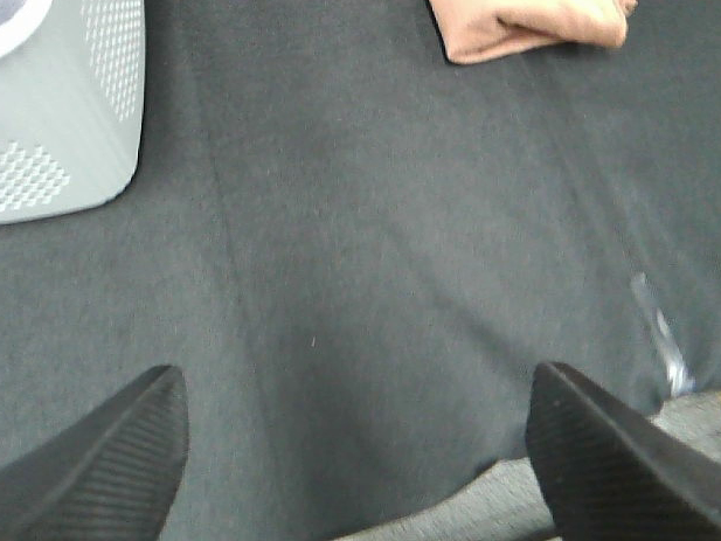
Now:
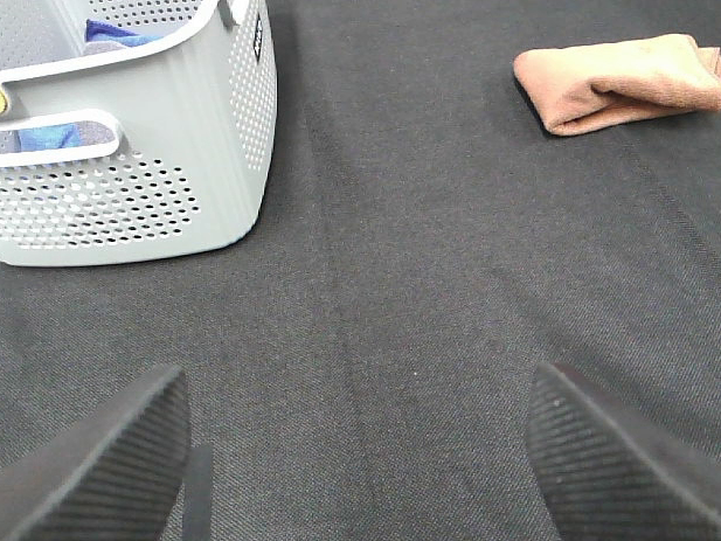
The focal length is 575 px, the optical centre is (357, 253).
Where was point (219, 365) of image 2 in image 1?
[115, 341]
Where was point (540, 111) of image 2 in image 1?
[443, 34]
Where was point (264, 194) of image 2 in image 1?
[142, 131]
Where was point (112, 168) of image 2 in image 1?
out of view
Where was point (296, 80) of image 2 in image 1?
out of view
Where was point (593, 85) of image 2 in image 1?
[498, 17]
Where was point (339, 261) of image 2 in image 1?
[233, 217]
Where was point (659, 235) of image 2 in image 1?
[542, 187]
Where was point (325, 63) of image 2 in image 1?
out of view
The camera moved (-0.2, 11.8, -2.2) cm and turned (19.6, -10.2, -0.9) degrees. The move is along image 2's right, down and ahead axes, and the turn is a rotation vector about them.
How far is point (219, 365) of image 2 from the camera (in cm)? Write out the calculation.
In image 1: (115, 341)
Lens distortion: small
Corrected for the turn = (115, 341) rotated by (-19.6, 10.2, 0.9) degrees = (206, 547)
Parallax in y = 547 − 365 = 182 px
Pixels from centre = 547 − 253 = 294 px
Depth = (focal length × move down − pixels from centre × move ahead) ÷ parallax = (575 × 11.8 − 294 × (-2.2)) ÷ 182 = (6785 − (-646.8)) ÷ 182 = 7431.8 ÷ 182 = 40.8 cm
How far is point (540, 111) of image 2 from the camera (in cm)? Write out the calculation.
In image 1: (443, 34)
Lens distortion: small
Corrected for the turn = (443, 34) rotated by (-19.6, 10.2, 0.9) degrees = (545, 238)
Parallax in y = 238 − 111 = 127 px
Pixels from centre = 238 − 253 = -15 px
Depth = (focal length × move down − pixels from centre × move ahead) ÷ parallax = (575 × 11.8 − (-15) × (-2.2)) ÷ 127 = (6785 − 33) ÷ 127 = 6752 ÷ 127 = 53.2 cm
